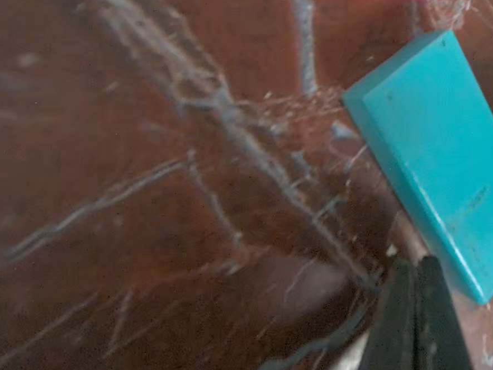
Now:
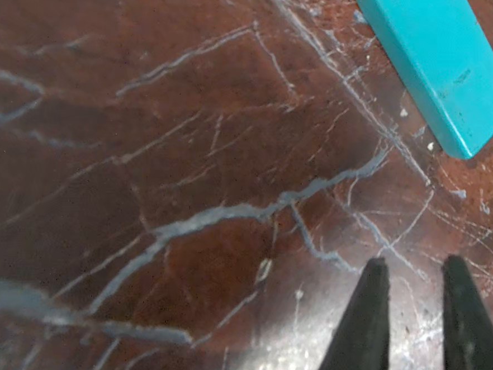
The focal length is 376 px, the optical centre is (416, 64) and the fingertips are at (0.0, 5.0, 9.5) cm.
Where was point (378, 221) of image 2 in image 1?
out of view
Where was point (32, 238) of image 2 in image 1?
out of view
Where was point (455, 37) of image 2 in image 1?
[469, 149]
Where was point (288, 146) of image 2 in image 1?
[229, 322]
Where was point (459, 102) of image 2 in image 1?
[472, 233]
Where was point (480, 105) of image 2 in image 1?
out of view
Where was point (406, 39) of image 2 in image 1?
[408, 159]
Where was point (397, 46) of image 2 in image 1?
[396, 167]
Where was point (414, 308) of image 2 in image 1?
out of view
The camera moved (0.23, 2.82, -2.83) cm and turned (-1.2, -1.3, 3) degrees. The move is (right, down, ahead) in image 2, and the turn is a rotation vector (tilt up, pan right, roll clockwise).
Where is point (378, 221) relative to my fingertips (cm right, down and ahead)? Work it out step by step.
Same point in image 1: out of view, so can't triangulate
Depth ≈ 12.1 cm
Right of the camera ≈ -1.2 cm
Down from the camera ≈ 4.7 cm
Offset = (right, down, depth) - fingertips = (-1.2, 4.7, 12.1) - (0.0, 5.0, 9.5) = (-1.2, -0.3, 2.6) cm
Between the fingers? no
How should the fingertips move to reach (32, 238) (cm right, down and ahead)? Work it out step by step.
Same point in image 1: out of view, so can't triangulate
Depth ≈ 8.1 cm
Right of the camera ≈ -8.4 cm
Down from the camera ≈ 3.5 cm
Offset = (right, down, depth) - fingertips = (-8.4, 3.5, 8.1) - (0.0, 5.0, 9.5) = (-8.4, -1.5, -1.4) cm
Between the fingers? no
